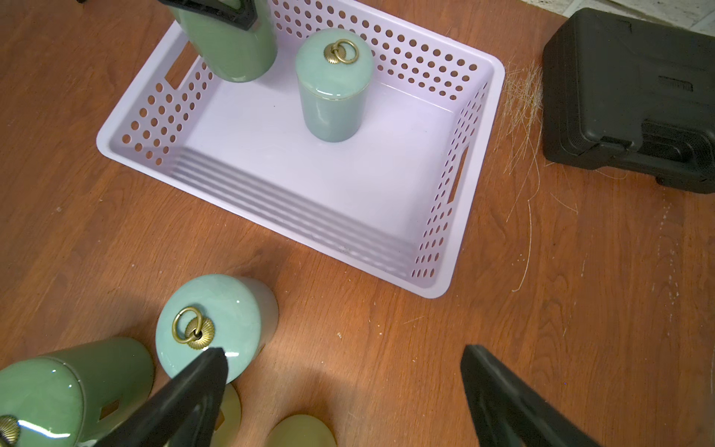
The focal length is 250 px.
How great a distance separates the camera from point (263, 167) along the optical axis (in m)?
0.311

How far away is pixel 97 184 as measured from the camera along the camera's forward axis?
11.57 inches

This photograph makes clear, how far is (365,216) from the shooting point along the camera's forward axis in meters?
0.306

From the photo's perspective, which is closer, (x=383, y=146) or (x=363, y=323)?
(x=363, y=323)

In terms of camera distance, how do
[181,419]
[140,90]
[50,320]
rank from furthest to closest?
[50,320] → [140,90] → [181,419]

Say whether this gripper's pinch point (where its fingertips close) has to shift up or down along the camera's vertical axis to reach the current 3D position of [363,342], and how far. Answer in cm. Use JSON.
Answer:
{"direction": "down", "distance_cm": 7.6}

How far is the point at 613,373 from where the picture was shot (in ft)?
0.946

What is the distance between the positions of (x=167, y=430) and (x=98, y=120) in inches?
15.45

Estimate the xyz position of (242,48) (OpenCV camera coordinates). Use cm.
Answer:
(-9.1, -14.0, 22.0)

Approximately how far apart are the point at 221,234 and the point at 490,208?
0.334 meters

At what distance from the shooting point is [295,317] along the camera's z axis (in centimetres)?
27.9

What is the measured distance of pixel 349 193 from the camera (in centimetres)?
31.1

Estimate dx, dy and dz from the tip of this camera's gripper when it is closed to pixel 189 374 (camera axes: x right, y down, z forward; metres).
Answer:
(-0.050, -0.005, -0.016)

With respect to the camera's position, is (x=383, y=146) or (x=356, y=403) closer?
(x=356, y=403)

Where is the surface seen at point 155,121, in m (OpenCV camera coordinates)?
(-0.213, -0.102, 0.280)

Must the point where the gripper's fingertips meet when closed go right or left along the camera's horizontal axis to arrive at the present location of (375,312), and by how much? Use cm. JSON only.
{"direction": "right", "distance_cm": 3.3}

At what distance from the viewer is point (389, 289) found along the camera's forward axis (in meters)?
0.292

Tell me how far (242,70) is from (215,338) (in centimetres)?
22.2

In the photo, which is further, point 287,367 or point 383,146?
point 383,146

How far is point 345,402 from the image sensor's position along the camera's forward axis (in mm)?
264

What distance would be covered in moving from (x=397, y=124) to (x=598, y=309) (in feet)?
1.068

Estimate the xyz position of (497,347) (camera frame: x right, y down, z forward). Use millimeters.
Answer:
(173, 136, 286)

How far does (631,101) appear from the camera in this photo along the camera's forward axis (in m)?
0.297

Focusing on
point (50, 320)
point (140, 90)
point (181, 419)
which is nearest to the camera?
point (181, 419)

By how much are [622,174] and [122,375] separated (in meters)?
0.624

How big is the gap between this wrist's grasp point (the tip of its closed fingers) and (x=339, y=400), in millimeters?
211

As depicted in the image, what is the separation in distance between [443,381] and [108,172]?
44.7 centimetres
